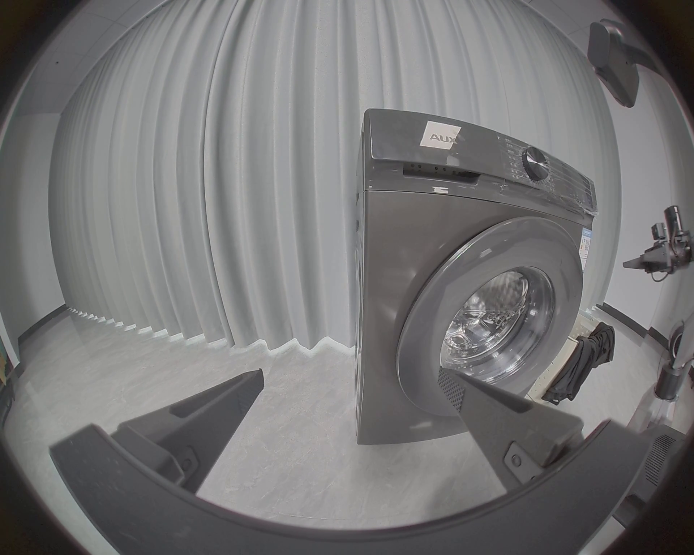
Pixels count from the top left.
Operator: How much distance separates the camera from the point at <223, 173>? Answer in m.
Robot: about 0.672 meters
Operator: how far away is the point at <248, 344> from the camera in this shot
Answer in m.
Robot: about 0.946 meters
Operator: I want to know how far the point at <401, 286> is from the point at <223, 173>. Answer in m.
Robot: about 0.872 meters
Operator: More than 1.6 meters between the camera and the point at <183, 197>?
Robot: no
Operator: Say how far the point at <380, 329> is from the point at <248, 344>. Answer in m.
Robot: about 0.918 meters
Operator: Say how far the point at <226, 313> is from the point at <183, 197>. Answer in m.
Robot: about 0.607 meters
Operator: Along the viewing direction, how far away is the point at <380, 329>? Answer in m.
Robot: about 0.316 meters
